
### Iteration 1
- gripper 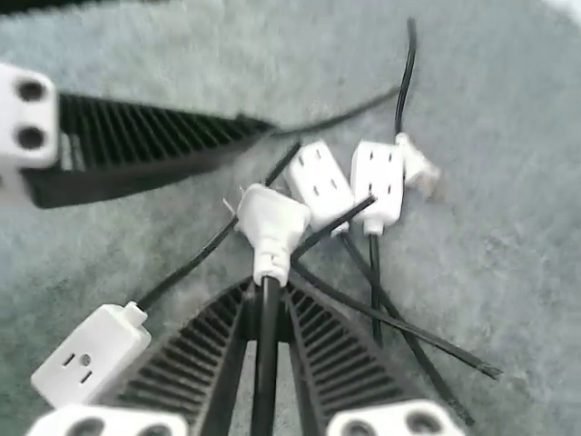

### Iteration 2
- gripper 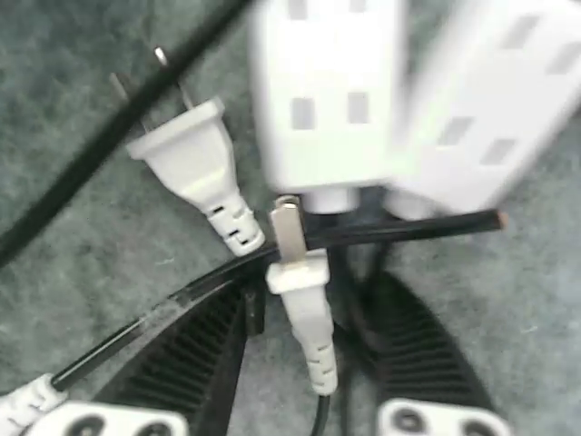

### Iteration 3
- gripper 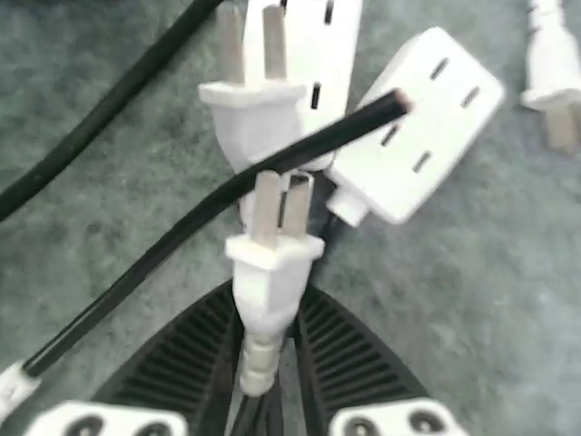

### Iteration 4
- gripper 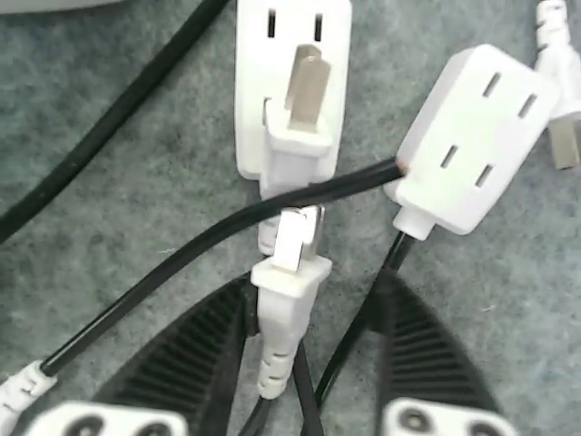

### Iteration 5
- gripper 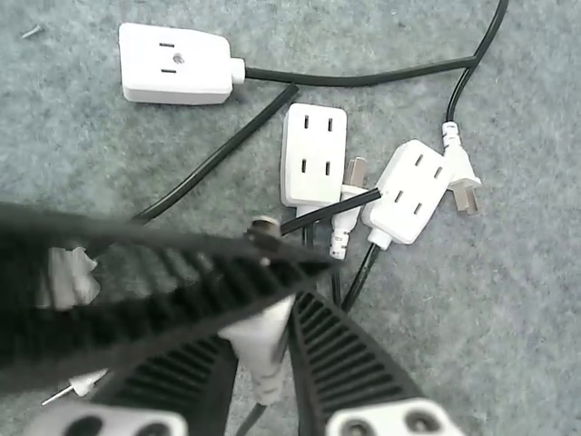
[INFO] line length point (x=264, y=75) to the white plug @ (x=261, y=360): 15.4cm
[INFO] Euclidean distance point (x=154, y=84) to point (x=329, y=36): 10.2cm
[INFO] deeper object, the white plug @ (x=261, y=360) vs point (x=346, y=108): point (x=346, y=108)
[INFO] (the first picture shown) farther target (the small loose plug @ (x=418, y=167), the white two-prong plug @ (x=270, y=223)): the small loose plug
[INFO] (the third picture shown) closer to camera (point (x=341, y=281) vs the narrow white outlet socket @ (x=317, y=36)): the narrow white outlet socket @ (x=317, y=36)
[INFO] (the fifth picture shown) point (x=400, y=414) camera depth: 7.4cm
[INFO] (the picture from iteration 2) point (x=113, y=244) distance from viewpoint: 10.9cm
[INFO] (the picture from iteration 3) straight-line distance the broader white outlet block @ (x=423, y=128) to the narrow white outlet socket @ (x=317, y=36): 3.9cm
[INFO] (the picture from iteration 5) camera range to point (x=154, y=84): 18.4cm
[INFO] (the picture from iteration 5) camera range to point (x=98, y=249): 19.1cm
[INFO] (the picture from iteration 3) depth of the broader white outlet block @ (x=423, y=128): 11.6cm
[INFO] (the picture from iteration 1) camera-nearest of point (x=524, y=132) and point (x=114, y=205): point (x=114, y=205)
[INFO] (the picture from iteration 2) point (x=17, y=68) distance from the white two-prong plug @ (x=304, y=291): 8.6cm
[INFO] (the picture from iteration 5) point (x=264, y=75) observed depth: 21.2cm
